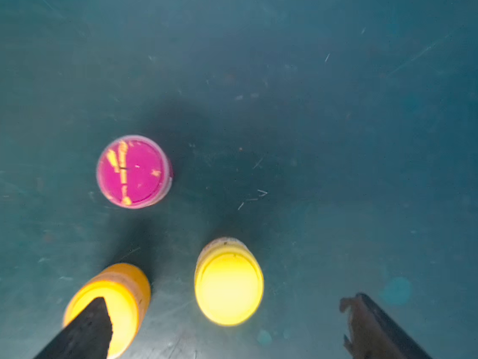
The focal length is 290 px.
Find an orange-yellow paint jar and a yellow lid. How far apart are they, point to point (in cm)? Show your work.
Orange-yellow paint jar: at (119, 284), depth: about 13.5 cm
Yellow lid: at (227, 275), depth: about 13.9 cm
Offset in the image plane: about 5.1 cm
Depth offset = 13.9 - 13.5 = 0.4 cm
Total distance = sqrt(offset in the image plane^2 + depth offset^2) = sqrt(5.1^2 + 0.4^2) = 5.1 cm
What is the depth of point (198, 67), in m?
0.191
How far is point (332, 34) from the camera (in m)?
0.204
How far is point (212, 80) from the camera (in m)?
0.190
